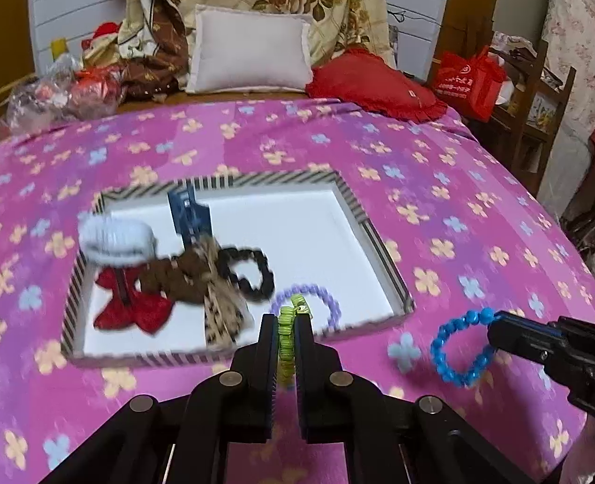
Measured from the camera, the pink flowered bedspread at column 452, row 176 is 518 mm away.
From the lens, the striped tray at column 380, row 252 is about 309 mm away.
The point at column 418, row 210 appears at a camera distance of 420 mm.
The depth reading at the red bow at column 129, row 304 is 236 mm.
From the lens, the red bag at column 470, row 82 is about 933 mm away.
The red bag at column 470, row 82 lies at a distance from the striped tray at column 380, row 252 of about 1135 mm.
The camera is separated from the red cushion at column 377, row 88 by 712 mm.
